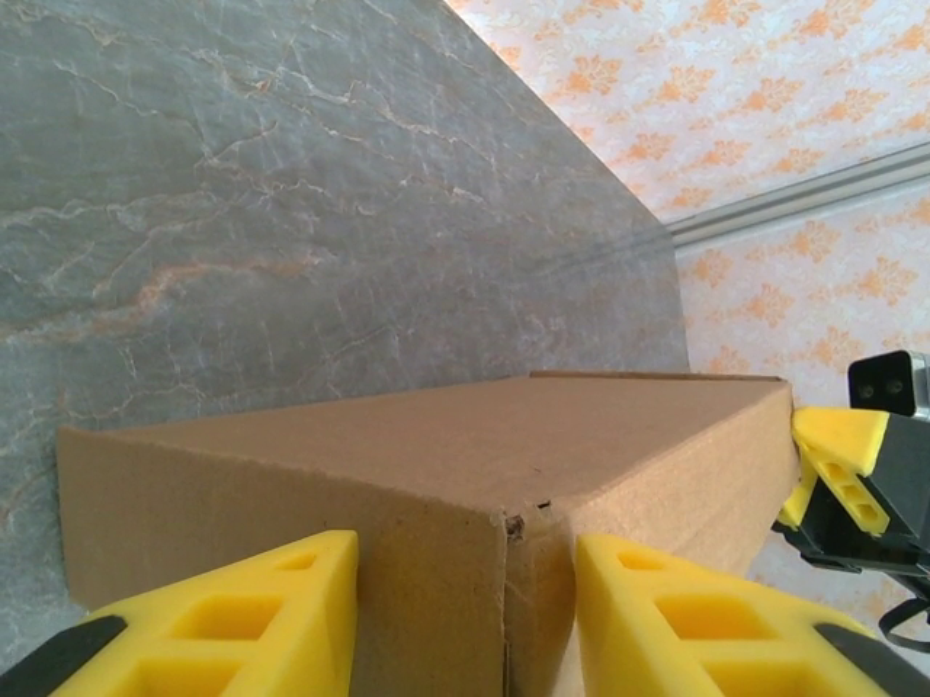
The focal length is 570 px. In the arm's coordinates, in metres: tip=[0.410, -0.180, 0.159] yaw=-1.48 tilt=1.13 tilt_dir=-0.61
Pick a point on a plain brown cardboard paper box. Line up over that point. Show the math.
Plain brown cardboard paper box: at (470, 485)
Where the gripper would land: (465, 561)
Gap right in the image ~ 0.001 m
Gap up in the image ~ 0.012 m
Image right, in the arm's axes = (cos(yaw), sin(yaw)) = (cos(-1.48), sin(-1.48)) = (0.091, -0.996)
Image up, in the arm's axes = (-sin(yaw), cos(yaw)) = (0.996, 0.091)
Move = gap right * image right + gap up * image up = 0.001 * (0.091, -0.996) + 0.012 * (0.996, 0.091) = (0.012, 0.000) m
New position = tip + move = (0.410, -0.180) + (0.012, 0.000) = (0.422, -0.180) m
Length of the move = sqrt(0.012**2 + 0.000**2) = 0.012 m
Lined up already (within 0.02 m)? 0.012 < 0.02, so yes
